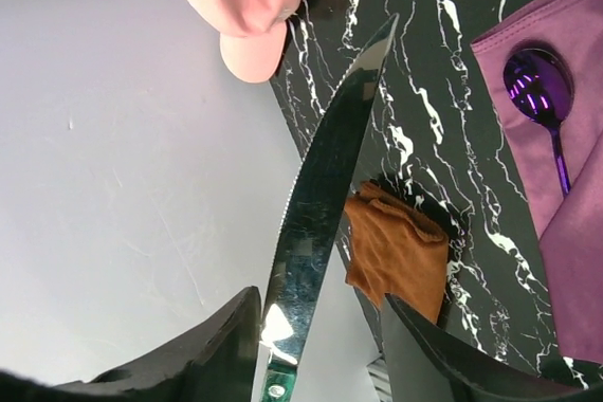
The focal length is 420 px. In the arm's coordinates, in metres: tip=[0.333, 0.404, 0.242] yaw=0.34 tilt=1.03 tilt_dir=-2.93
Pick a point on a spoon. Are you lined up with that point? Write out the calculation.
Spoon: pixel (538, 87)
Spot straight below the gripper: (318, 304)
Offset right in the picture ≈ -0.065 m (as if seen from straight overhead; perspective puts the point's pixel right of the landing spot)
Offset up in the picture ≈ 0.015 m
Picture right, in the arm's axes = (cos(yaw), sin(yaw)) = (cos(0.34), sin(0.34)) = (0.943, 0.333)
Picture up, in the arm's axes = (-sin(yaw), cos(yaw)) = (-0.333, 0.943)
Move = offset right · picture right + offset up · picture up = -0.065 · (0.943, 0.333) + 0.015 · (-0.333, 0.943) = (-0.066, -0.008) m
Goal = tip + move = (0.333, 0.404) + (-0.066, -0.008) = (0.267, 0.396) m
Length of the move = √((-0.066)² + (-0.008)²) = 0.066 m
Lined up (within 0.02 m)? 0.066 ≥ 0.02, so no
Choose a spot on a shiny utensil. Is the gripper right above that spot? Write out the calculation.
Shiny utensil: pixel (313, 212)
Spot straight below the gripper: (318, 304)
Offset right in the picture ≈ -0.009 m
Offset up in the picture ≈ 0.035 m
Picture right, in the arm's axes = (cos(yaw), sin(yaw)) = (cos(0.34), sin(0.34)) = (0.943, 0.333)
Picture up, in the arm's axes = (-sin(yaw), cos(yaw)) = (-0.333, 0.943)
Move = offset right · picture right + offset up · picture up = -0.009 · (0.943, 0.333) + 0.035 · (-0.333, 0.943) = (-0.020, 0.030) m
Goal = tip + move = (0.333, 0.404) + (-0.020, 0.030) = (0.313, 0.434) m
Length of the move = √((-0.020)² + 0.030²) = 0.036 m
Lined up (within 0.02 m)? 0.036 ≥ 0.02, so no
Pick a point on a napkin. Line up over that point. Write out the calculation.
Napkin: pixel (598, 233)
Spot straight below the gripper: (318, 304)
Offset right in the picture ≈ 0.001 m
Offset up in the picture ≈ -0.060 m (as if seen from straight overhead; perspective puts the point's pixel above the landing spot)
Picture right, in the arm's axes = (cos(yaw), sin(yaw)) = (cos(0.34), sin(0.34)) = (0.943, 0.333)
Picture up, in the arm's axes = (-sin(yaw), cos(yaw)) = (-0.333, 0.943)
Move = offset right · picture right + offset up · picture up = 0.001 · (0.943, 0.333) + (-0.060) · (-0.333, 0.943) = (0.021, -0.056) m
Goal = tip + move = (0.333, 0.404) + (0.021, -0.056) = (0.354, 0.348) m
Length of the move = √(0.021² + (-0.056)²) = 0.060 m
Lined up before the move (within 0.02 m)? 0.060 ≥ 0.02, so no
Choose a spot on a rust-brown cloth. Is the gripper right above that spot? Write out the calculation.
Rust-brown cloth: pixel (400, 247)
Spot straight below the gripper: (318, 304)
Offset right in the picture ≈ -0.162 m (as if seen from straight overhead; perspective puts the point's pixel right of the landing spot)
Offset up in the picture ≈ -0.197 m (as if seen from straight overhead; perspective puts the point's pixel above the landing spot)
Picture right, in the arm's axes = (cos(yaw), sin(yaw)) = (cos(0.34), sin(0.34)) = (0.943, 0.333)
Picture up, in the arm's axes = (-sin(yaw), cos(yaw)) = (-0.333, 0.943)
Move = offset right · picture right + offset up · picture up = -0.162 · (0.943, 0.333) + (-0.197) · (-0.333, 0.943) = (-0.087, -0.240) m
Goal = tip + move = (0.333, 0.404) + (-0.087, -0.240) = (0.246, 0.164) m
Length of the move = √((-0.087)² + (-0.240)²) = 0.255 m
Lined up (within 0.02 m)? 0.255 ≥ 0.02, so no
